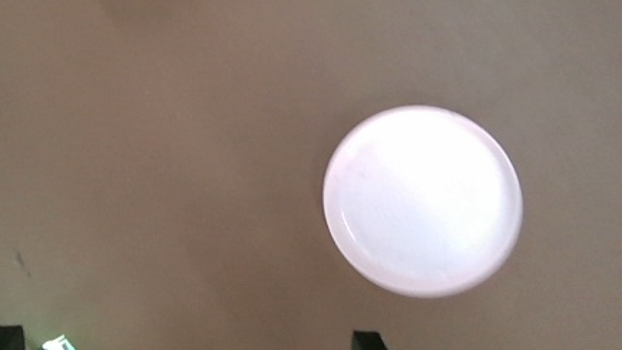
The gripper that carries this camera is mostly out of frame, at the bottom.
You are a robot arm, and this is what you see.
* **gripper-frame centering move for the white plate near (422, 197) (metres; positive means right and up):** 0.207, -0.041
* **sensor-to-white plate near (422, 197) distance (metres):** 0.554
